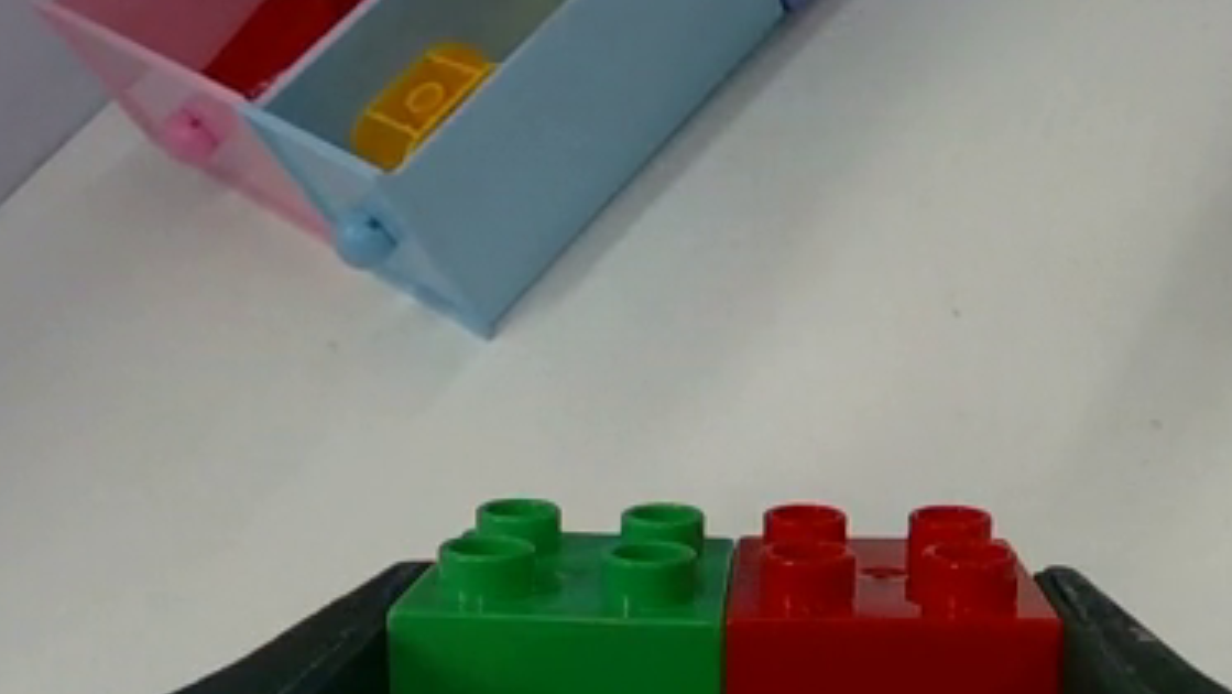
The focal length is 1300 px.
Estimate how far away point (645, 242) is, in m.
0.425
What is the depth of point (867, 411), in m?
0.365
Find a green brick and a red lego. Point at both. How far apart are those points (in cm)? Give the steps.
Green brick: pixel (556, 655), depth ≈ 11.8 cm
Red lego: pixel (893, 662), depth ≈ 11.8 cm
Offset across the image ≈ 3.1 cm
Depth offset = 11.8 - 11.8 = 0.0 cm
Distance = sqrt(offset across the image^2 + depth offset^2) = sqrt(3.1^2 + 0.0^2) = 3.1 cm
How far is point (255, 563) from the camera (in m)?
0.393
